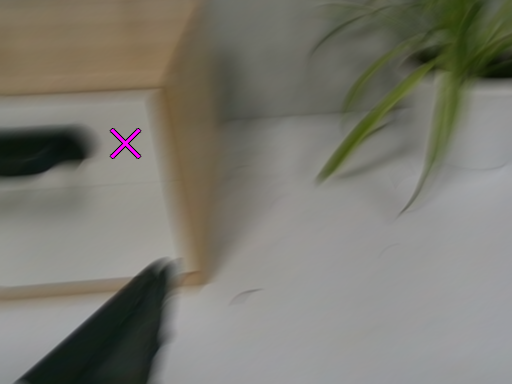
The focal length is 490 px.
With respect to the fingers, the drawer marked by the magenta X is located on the left.
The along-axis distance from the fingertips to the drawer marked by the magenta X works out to 24.2 cm.
